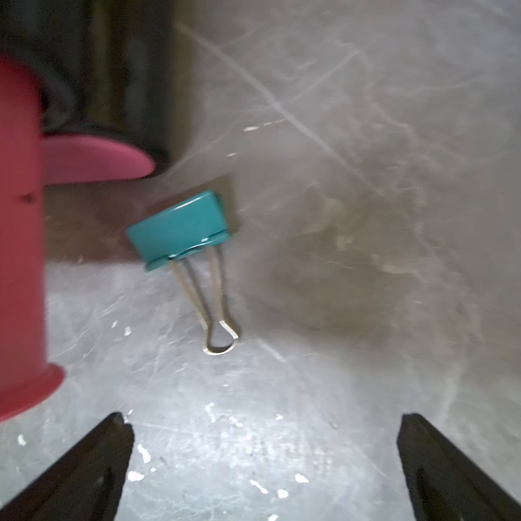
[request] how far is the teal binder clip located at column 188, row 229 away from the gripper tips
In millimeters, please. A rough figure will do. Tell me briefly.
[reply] My estimate: 99 mm.
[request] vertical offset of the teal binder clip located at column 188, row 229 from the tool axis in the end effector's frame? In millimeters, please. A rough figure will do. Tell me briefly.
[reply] Move 32 mm up.
